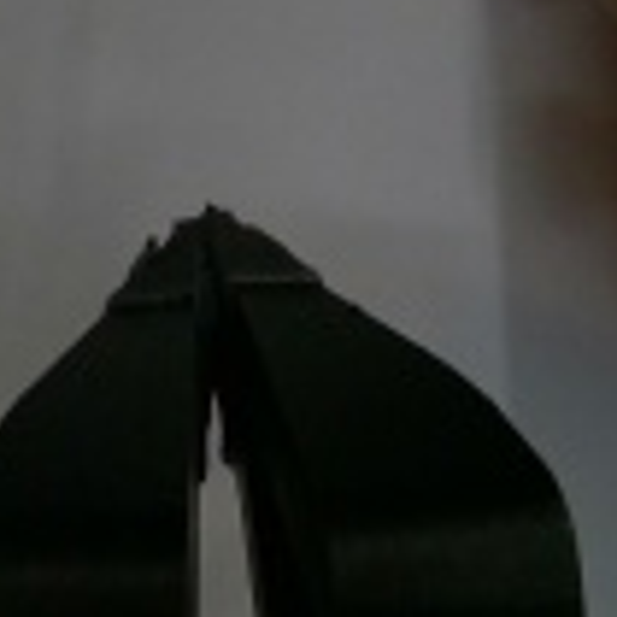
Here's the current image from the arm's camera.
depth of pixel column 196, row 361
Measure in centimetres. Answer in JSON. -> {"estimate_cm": 10.1}
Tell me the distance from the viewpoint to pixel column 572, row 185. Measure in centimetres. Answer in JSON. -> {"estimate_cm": 23.8}
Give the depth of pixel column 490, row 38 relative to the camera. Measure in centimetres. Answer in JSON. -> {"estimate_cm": 24.4}
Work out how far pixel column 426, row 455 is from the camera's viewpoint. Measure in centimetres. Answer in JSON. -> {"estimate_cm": 8.4}
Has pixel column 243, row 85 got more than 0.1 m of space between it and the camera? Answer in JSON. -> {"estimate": true}
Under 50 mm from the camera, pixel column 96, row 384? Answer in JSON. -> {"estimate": false}
